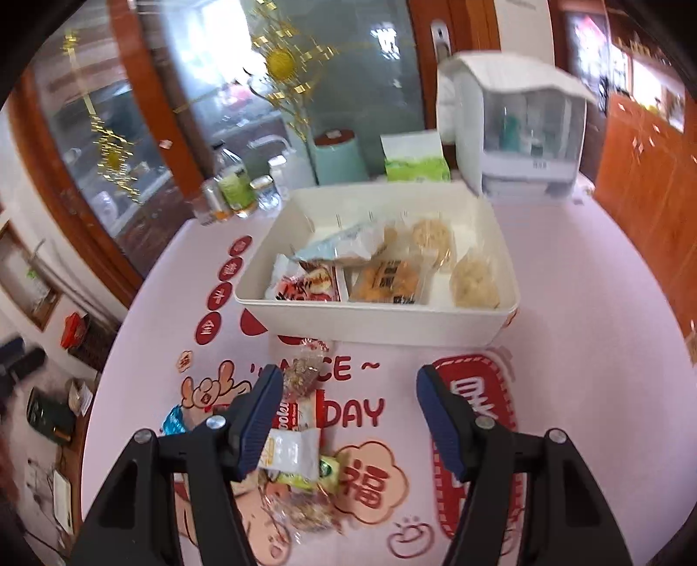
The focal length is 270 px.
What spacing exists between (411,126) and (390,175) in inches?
7.33

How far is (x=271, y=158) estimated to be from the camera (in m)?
0.59

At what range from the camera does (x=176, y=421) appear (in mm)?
273

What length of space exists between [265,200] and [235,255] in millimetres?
174

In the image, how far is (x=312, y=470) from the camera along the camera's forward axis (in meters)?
0.22

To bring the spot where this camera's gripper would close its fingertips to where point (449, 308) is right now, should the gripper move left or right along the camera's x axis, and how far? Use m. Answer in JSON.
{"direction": "right", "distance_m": 0.090}

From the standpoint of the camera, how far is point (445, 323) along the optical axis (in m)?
0.25

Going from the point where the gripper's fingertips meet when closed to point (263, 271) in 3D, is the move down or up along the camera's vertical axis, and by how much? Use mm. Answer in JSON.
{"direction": "up", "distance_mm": 75}

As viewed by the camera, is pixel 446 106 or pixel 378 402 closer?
pixel 378 402

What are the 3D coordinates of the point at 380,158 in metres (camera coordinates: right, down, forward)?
(0.078, -0.353, 0.597)

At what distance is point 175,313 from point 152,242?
48.29 inches

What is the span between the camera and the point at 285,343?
348 millimetres

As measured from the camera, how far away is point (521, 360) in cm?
26.5

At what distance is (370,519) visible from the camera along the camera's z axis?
19.6 cm

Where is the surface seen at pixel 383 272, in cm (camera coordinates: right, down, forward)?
(4.3, -3.5, 33.3)

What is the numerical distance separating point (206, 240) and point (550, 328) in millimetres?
710

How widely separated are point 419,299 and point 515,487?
244 mm

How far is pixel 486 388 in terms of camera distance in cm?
25.8

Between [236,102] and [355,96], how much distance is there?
0.28 meters

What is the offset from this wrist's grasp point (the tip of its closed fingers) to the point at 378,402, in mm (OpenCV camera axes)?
(30, 76, 146)

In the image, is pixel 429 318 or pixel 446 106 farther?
pixel 446 106

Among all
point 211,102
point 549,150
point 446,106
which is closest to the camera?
point 549,150

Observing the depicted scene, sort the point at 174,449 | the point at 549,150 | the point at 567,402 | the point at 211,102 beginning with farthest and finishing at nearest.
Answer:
the point at 211,102
the point at 549,150
the point at 567,402
the point at 174,449

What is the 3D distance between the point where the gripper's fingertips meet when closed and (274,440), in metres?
0.16

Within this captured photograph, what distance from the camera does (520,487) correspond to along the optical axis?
17.8cm

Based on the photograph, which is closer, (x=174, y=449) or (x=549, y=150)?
(x=174, y=449)

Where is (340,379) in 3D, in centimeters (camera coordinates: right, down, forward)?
(-1.1, 9.3, 30.2)
